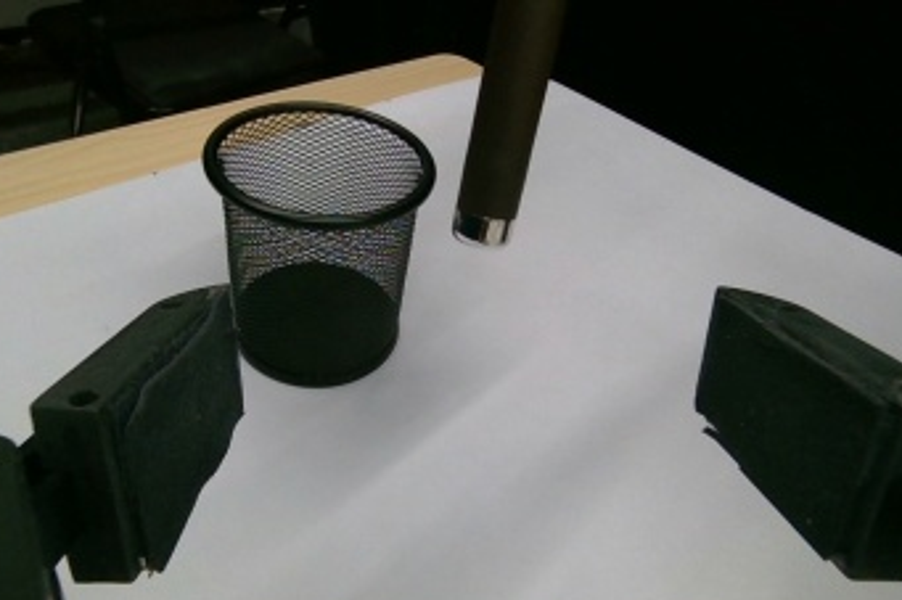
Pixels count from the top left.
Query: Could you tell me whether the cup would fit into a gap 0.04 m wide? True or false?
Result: false
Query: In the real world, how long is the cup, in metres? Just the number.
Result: 0.127
